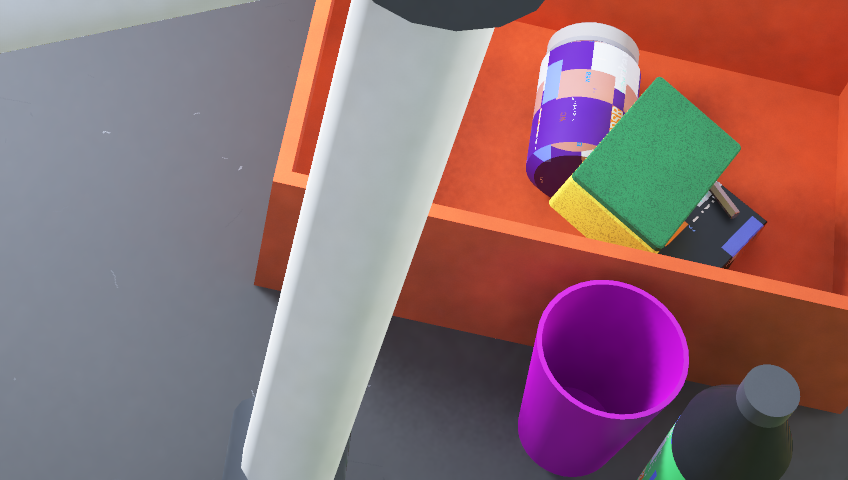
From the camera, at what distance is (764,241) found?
1197mm

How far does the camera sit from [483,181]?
118.3 cm

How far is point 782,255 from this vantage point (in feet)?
3.92

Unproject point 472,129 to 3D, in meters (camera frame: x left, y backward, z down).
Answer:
(-0.032, -1.203, -0.074)

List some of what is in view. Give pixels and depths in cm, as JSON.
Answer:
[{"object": "bottle", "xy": [732, 432], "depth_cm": 93.9}, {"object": "sponge", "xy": [646, 172], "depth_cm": 108.2}]

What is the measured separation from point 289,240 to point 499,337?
0.15 metres

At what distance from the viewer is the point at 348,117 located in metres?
0.63

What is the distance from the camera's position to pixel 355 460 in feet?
3.50

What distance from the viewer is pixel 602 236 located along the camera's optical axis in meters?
1.08

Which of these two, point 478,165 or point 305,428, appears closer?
point 305,428

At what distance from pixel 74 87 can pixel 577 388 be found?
1.243 feet

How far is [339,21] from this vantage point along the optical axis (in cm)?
123.0

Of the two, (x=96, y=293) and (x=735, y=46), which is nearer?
(x=96, y=293)

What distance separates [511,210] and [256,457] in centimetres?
35.2

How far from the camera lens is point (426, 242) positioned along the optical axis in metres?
1.04

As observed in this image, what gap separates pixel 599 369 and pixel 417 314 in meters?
0.12

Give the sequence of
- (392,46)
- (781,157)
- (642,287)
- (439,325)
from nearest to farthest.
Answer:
(392,46) < (642,287) < (439,325) < (781,157)

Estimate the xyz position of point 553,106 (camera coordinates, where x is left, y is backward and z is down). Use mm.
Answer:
(-83, -1154, -86)
